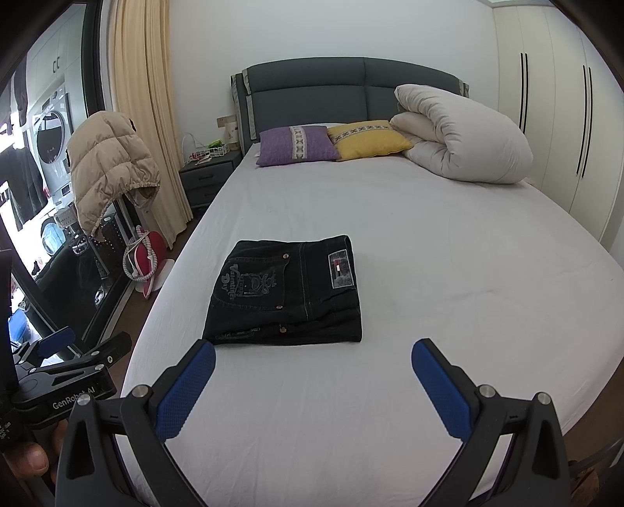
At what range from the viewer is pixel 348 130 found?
1.18m

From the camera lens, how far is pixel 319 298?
396mm

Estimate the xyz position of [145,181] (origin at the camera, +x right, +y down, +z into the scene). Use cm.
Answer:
(-90.3, -47.2, 99.0)

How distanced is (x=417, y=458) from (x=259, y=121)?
6.710ft

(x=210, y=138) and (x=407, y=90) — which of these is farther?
(x=210, y=138)

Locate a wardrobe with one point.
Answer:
[554, 117]

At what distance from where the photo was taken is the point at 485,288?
0.40 meters

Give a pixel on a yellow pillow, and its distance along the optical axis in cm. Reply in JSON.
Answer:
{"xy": [369, 139], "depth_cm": 111.6}

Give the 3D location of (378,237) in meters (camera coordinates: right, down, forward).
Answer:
(0.155, -0.077, 0.559)

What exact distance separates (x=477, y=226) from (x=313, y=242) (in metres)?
0.49

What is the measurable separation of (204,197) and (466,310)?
202.4 cm

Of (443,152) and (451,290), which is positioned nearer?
(451,290)

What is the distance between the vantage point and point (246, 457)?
0.22 meters

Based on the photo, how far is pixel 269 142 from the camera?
1.16m

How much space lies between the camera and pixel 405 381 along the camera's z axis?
289 mm

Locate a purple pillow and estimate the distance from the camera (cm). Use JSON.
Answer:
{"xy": [298, 145], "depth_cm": 111.5}

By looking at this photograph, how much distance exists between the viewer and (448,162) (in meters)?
0.83

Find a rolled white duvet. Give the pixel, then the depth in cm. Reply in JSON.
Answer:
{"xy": [464, 135], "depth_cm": 73.6}

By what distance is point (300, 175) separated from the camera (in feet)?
3.12

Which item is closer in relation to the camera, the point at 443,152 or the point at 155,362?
the point at 155,362

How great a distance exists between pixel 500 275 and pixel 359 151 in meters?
0.96
